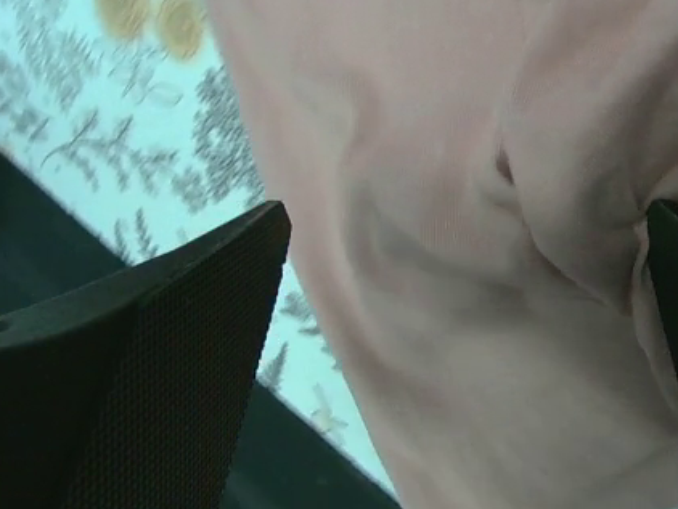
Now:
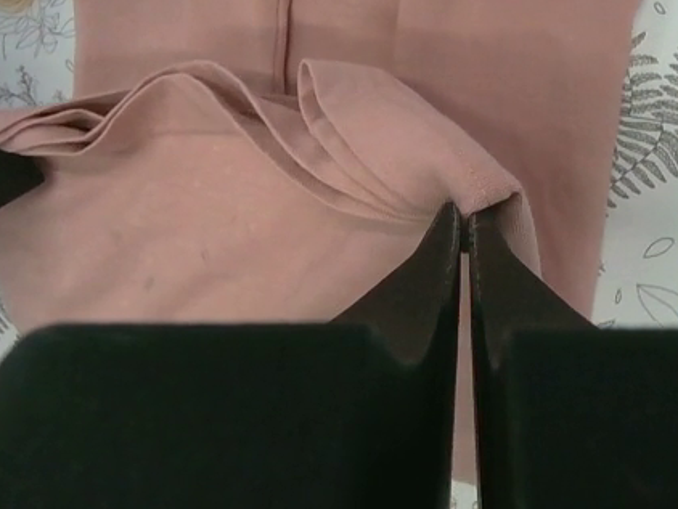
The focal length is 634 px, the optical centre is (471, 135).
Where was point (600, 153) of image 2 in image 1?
out of view
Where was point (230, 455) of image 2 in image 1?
on the gripper
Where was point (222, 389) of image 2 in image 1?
on the gripper
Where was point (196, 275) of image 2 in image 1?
out of view
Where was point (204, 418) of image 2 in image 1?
on the gripper
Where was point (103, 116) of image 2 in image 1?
out of view
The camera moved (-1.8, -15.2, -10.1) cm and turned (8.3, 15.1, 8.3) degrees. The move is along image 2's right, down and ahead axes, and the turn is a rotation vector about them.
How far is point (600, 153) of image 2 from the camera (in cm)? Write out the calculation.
Same point in image 1: out of view, so can't triangulate
Depth ≈ 23.3 cm
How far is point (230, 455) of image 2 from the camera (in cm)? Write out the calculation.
Same point in image 1: it moves with the camera, so can't triangulate
Depth ≈ 3.0 cm
